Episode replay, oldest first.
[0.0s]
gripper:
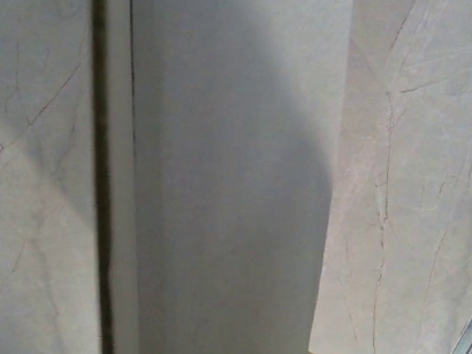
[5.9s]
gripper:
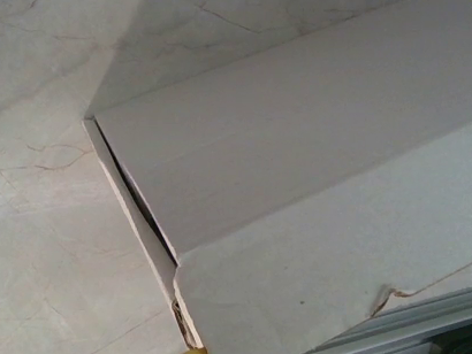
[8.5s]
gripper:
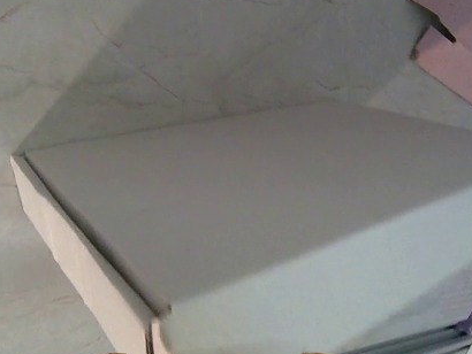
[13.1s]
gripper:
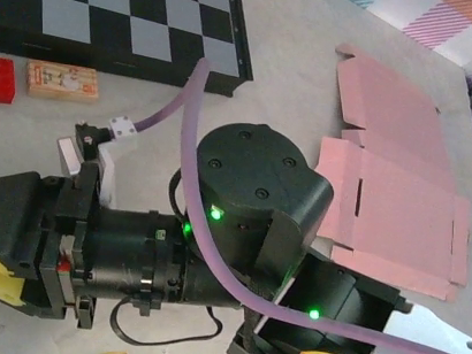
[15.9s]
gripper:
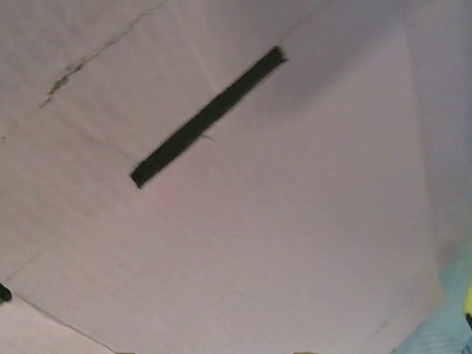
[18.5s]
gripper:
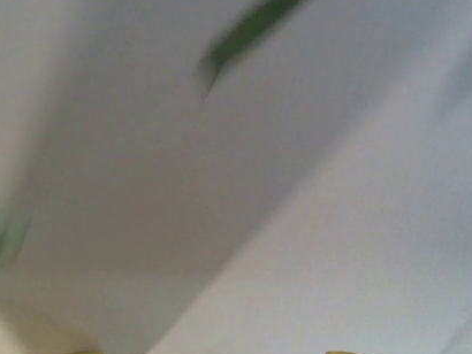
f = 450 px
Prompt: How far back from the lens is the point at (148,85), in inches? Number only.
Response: 3.9

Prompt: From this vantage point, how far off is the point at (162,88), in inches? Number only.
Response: 4.0

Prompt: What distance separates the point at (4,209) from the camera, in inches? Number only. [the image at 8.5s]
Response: 7.6

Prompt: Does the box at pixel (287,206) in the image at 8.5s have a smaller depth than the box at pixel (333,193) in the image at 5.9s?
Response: No.

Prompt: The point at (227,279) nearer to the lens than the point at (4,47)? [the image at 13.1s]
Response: Yes.

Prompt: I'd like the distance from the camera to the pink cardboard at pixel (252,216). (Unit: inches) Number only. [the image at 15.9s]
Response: 6.9

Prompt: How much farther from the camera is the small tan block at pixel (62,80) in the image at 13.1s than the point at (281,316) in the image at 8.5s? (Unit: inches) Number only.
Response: 11.4

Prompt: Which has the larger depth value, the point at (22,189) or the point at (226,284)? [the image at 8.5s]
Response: point at (22,189)

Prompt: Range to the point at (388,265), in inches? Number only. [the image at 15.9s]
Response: 11.4

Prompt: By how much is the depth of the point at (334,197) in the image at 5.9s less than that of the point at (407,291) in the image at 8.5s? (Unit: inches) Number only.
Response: 1.9

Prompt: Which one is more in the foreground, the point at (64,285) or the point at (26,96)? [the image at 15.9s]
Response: point at (26,96)

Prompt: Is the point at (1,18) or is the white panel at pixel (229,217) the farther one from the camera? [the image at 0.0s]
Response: point at (1,18)

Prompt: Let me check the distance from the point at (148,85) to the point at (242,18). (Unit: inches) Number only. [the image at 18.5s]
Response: 1.1

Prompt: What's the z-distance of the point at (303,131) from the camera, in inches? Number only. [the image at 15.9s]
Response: 6.9

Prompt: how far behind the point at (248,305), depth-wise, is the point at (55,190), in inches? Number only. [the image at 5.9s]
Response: 4.7

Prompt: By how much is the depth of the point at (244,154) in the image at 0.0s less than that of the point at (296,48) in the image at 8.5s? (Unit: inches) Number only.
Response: 8.3

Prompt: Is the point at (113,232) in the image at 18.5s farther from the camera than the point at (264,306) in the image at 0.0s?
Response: Yes.

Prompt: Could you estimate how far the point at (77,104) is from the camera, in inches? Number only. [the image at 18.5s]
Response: 3.5

